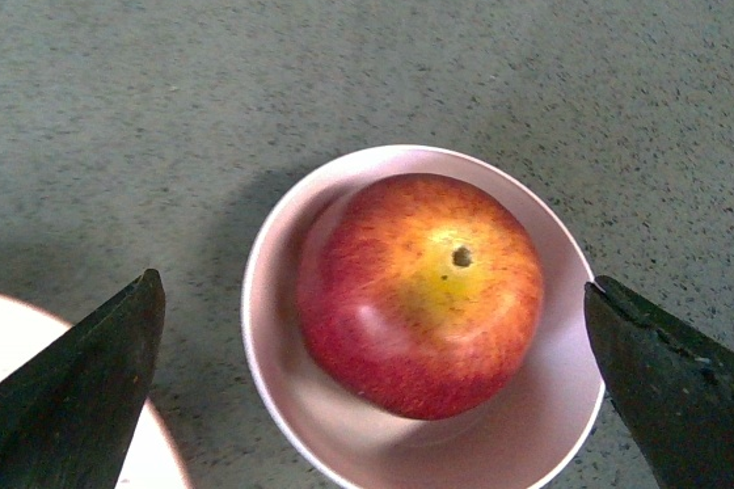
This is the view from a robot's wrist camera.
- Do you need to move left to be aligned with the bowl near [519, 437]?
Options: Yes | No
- No
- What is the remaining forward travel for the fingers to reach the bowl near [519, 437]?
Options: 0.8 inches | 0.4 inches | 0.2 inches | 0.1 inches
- 0.8 inches
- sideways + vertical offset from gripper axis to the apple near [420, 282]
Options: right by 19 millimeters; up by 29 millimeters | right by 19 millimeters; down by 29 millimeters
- right by 19 millimeters; down by 29 millimeters
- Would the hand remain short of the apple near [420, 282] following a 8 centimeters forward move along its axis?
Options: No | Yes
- No
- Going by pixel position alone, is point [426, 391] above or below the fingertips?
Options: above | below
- below
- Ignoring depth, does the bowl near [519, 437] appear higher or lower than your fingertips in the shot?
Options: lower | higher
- lower
